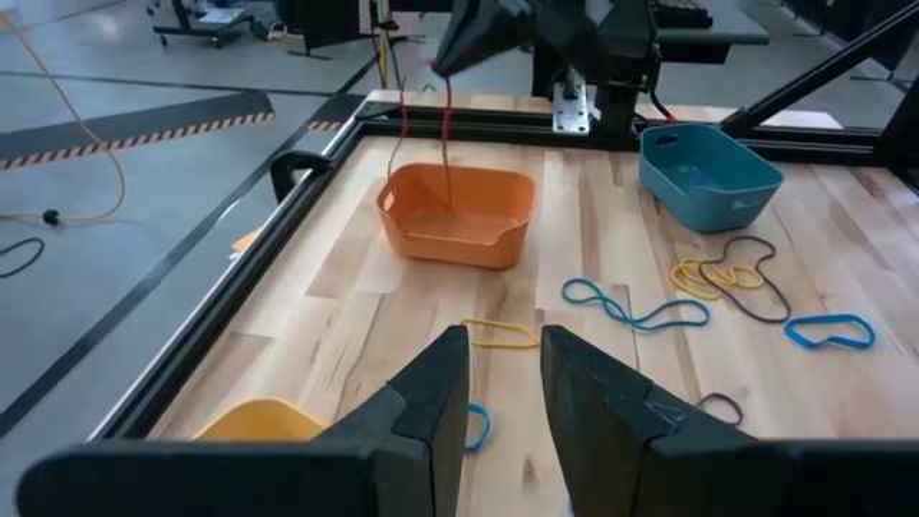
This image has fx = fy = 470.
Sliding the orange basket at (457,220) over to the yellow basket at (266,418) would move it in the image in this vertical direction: down.
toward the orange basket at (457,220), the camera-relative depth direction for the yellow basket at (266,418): farther
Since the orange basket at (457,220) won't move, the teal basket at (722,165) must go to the left in the image to meet it.
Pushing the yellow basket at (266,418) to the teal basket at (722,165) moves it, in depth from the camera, farther
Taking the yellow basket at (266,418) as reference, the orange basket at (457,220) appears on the right side in the photo.
